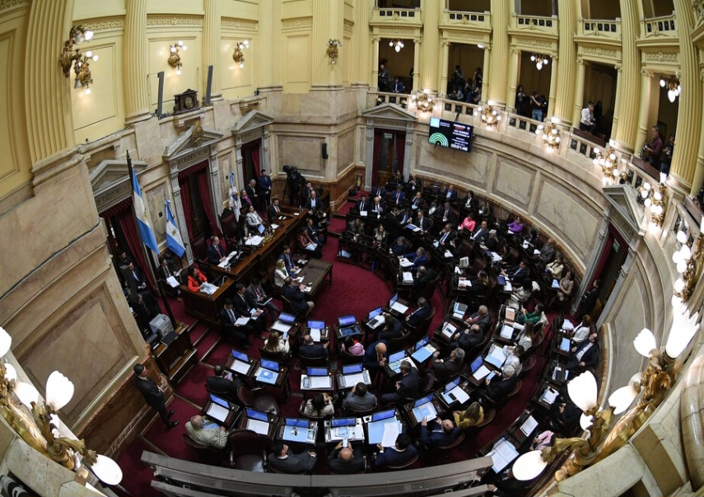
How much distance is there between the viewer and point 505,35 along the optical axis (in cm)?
1352

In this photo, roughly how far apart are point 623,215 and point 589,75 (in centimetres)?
618

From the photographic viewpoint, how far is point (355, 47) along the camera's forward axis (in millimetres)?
16406

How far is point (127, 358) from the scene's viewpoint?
7070mm

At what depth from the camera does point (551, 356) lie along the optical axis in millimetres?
8352

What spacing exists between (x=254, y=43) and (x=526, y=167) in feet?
32.4

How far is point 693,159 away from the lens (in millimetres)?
7070

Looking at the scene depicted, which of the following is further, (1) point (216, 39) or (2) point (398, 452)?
(1) point (216, 39)

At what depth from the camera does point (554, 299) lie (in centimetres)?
1042

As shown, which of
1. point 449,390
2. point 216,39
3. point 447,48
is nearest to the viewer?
point 449,390

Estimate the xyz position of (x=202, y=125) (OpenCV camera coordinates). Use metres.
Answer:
(-4.33, -3.57, 12.27)

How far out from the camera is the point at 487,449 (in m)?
6.42

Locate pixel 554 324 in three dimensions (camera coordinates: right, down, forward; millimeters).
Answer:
(4301, 1608, 8961)

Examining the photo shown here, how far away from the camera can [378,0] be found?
17.9 m

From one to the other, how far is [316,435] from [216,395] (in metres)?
2.02

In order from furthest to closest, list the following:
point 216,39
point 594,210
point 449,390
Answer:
point 216,39 > point 594,210 > point 449,390

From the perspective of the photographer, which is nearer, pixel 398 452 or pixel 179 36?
pixel 398 452

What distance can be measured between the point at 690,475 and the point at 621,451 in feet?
1.55

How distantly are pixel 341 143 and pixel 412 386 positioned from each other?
37.1 ft

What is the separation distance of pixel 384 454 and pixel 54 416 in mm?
4227

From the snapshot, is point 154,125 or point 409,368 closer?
point 409,368

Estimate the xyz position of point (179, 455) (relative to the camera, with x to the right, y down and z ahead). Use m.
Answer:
(-2.90, 3.49, 7.12)

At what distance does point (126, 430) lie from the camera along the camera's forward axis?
7.16 meters
